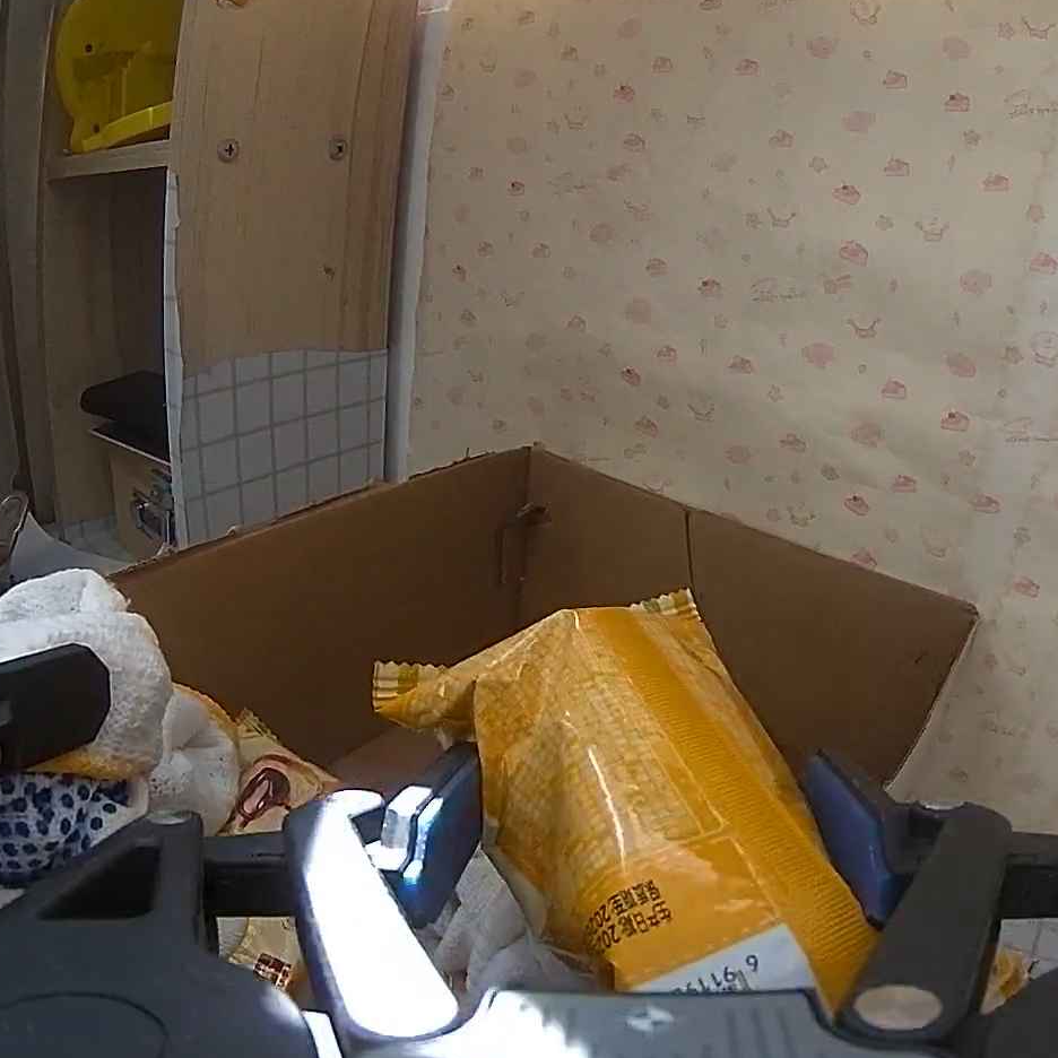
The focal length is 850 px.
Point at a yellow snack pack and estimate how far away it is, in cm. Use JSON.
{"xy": [653, 841], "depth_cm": 10.9}
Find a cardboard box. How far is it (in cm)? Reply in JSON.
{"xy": [277, 616], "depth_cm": 29.8}
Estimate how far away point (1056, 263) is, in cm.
25.6
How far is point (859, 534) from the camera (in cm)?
33.1
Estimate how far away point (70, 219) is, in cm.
40.6
